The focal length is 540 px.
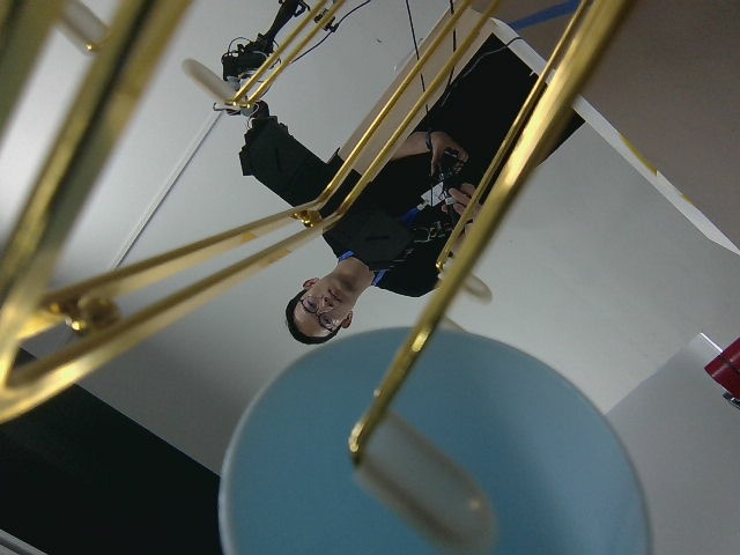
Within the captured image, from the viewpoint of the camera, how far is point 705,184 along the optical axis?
459 mm

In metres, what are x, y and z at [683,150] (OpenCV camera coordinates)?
(0.252, -0.103, 0.429)

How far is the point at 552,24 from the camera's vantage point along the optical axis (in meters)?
0.404

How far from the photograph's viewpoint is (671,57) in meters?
0.302

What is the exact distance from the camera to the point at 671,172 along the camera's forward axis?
51.6cm

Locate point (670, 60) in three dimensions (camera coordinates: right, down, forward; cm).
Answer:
(17.2, -12.5, 30.6)

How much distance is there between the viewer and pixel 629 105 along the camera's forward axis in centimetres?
43.3

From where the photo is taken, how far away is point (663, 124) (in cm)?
41.3

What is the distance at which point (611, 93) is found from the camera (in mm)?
439

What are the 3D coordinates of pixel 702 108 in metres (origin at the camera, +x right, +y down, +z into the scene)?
(0.205, -0.106, 0.330)

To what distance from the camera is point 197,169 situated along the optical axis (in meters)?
2.484

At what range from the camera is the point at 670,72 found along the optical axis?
320mm
